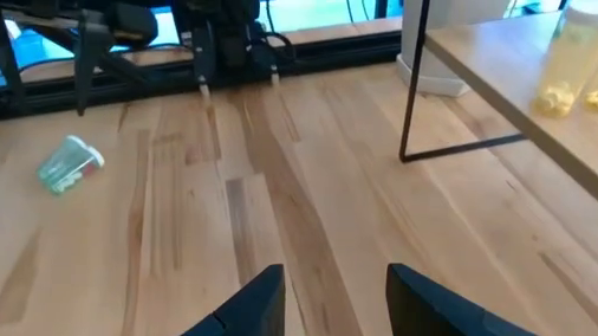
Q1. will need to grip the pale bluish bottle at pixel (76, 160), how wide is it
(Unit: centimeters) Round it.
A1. 6 cm

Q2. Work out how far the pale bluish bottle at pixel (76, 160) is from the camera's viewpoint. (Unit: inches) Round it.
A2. 17 in

